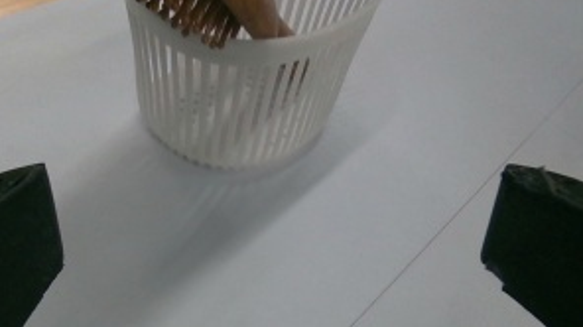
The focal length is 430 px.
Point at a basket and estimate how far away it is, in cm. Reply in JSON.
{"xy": [237, 101], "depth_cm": 19.6}
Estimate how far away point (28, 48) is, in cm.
27.8
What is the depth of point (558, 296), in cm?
7.4
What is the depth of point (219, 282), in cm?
21.2
